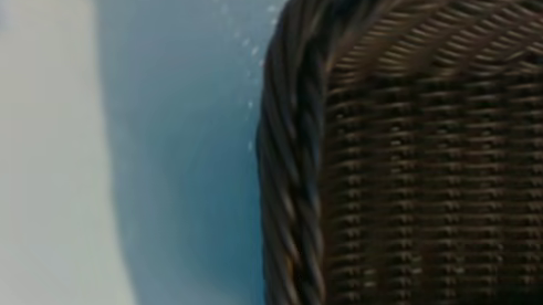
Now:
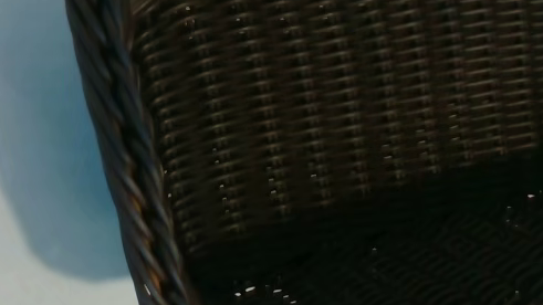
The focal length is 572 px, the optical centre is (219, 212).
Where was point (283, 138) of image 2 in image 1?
[412, 236]
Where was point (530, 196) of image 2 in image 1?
out of view
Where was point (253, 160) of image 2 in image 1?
[376, 257]
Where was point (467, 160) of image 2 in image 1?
out of view
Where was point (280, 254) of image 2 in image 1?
out of view
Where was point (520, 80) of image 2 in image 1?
out of view
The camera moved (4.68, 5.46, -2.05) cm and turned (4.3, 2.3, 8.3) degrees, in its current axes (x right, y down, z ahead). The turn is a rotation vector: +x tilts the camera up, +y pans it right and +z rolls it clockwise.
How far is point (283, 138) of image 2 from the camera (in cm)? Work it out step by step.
In image 1: (412, 236)
Lens distortion: small
With the camera's turn undone = (412, 236) rotated by (-4.3, -2.3, -8.3) degrees = (392, 252)
Parallax in y = 252 − 138 = 114 px
Pixels from centre = 252 − 212 = 40 px
Depth = (focal length × move down − pixels from centre × move ahead) / parallax = (572 × 5.46 − 40 × (-2.05)) / 114 = (3123.12 − (-82)) / 114 = 3205.12 / 114 = 28.1 cm
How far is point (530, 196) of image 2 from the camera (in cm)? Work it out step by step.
In image 1: out of view, so can't triangulate
Depth ≈ 31.9 cm
